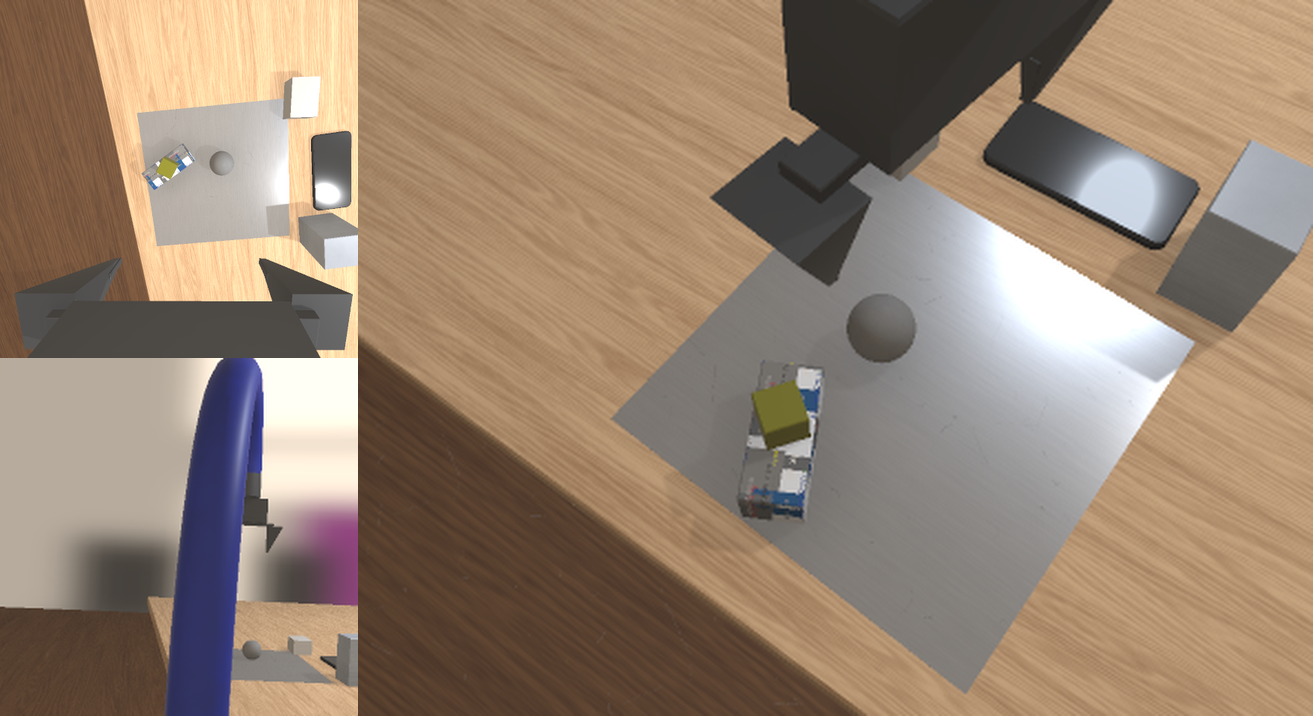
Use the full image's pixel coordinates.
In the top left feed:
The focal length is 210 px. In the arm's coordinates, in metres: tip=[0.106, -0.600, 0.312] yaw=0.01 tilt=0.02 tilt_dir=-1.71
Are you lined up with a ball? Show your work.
Ball: at (221, 163)
Spot straight below the gripper: (198, 186)
Offset right in the picture ≈ 0.041 m
Offset up in the picture ≈ 0.051 m
Picture right, in the arm's axes = (cos(yaw), sin(yaw)) = (cos(0.01), sin(0.01)) = (1.000, 0.010)
Picture up, in the arm's axes = (-sin(yaw), cos(yaw)) = (-0.010, 1.000)
Move = offset right × picture right + offset up × picture up = 0.041 × (1.000, 0.010) + 0.051 × (-0.010, 1.000) = (0.040, 0.051) m
Goal = tip + move = (0.106, -0.600) + (0.040, 0.051) = (0.146, -0.549) m
Distance to move = √(0.040² + 0.051²) = 0.065 m
Lined up (within 0.02 m)? 0.065 ≥ 0.02, so no
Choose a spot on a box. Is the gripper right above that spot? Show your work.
Box: at (174, 156)
Spot straight below the gripper: (198, 186)
Offset right in the picture ≈ -0.038 m
Offset up in the picture ≈ 0.061 m
Picture right, in the arm's axes = (cos(yaw), sin(yaw)) = (cos(0.01), sin(0.01)) = (1.000, 0.010)
Picture up, in the arm's axes = (-sin(yaw), cos(yaw)) = (-0.010, 1.000)
Move = offset right × picture right + offset up × picture up = -0.038 × (1.000, 0.010) + 0.061 × (-0.010, 1.000) = (-0.039, 0.061) m
Goal = tip + move = (0.106, -0.600) + (-0.039, 0.061) = (0.067, -0.539) m
Distance to move = √((-0.039)² + 0.061²) = 0.072 m
Lined up (within 0.02 m)? 0.072 ≥ 0.02, so no
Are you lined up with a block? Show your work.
Block: at (167, 167)
Spot straight below the gripper: (198, 186)
Offset right in the picture ≈ -0.048 m
Offset up in the picture ≈ 0.046 m
Picture right, in the arm's axes = (cos(yaw), sin(yaw)) = (cos(0.01), sin(0.01)) = (1.000, 0.010)
Picture up, in the arm's axes = (-sin(yaw), cos(yaw)) = (-0.010, 1.000)
Move = offset right × picture right + offset up × picture up = -0.048 × (1.000, 0.010) + 0.046 × (-0.010, 1.000) = (-0.048, 0.046) m
Goal = tip + move = (0.106, -0.600) + (-0.048, 0.046) = (0.058, -0.554) m
Distance to move = √((-0.048)² + 0.046²) = 0.066 m
Lined up (within 0.02 m)? 0.066 ≥ 0.02, so no
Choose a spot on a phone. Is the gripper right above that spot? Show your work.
Phone: at (331, 170)
Spot straight below the gripper: (198, 186)
Offset right in the picture ≈ 0.243 m
Offset up in the picture ≈ 0.033 m
Picture right, in the arm's axes = (cos(yaw), sin(yaw)) = (cos(0.01), sin(0.01)) = (1.000, 0.010)
Picture up, in the arm's axes = (-sin(yaw), cos(yaw)) = (-0.010, 1.000)
Move = offset right × picture right + offset up × picture up = 0.243 × (1.000, 0.010) + 0.033 × (-0.010, 1.000) = (0.243, 0.035) m
Goal = tip + move = (0.106, -0.600) + (0.243, 0.035) = (0.349, -0.565) m
Distance to move = √(0.243² + 0.035²) = 0.246 m
Lined up (within 0.02 m)? 0.246 ≥ 0.02, so no
